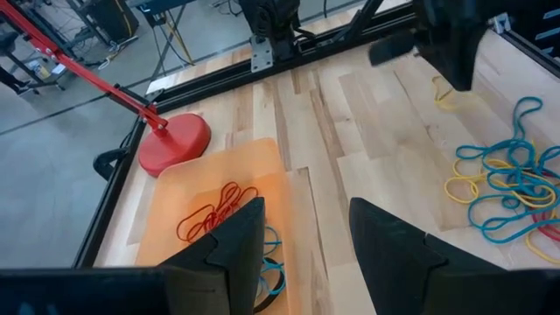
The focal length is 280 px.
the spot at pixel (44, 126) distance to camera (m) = 3.049
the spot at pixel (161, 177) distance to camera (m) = 0.419
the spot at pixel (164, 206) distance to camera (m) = 0.420
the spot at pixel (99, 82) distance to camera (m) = 0.495
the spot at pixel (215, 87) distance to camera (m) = 0.636
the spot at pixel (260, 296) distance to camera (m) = 0.320
